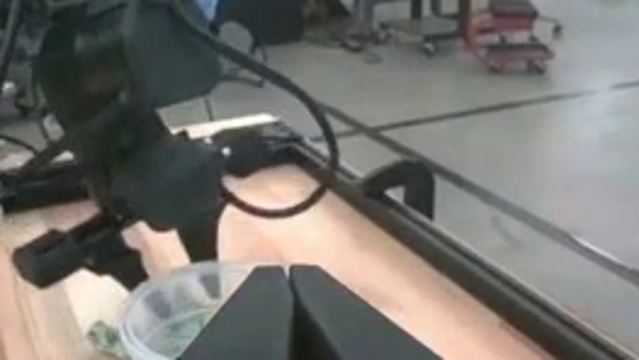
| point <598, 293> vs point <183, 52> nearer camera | point <183, 52> |
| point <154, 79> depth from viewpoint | 42 centimeters |
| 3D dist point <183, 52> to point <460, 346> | 26 centimeters |
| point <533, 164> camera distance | 322 centimeters |
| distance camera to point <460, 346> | 53 centimeters |
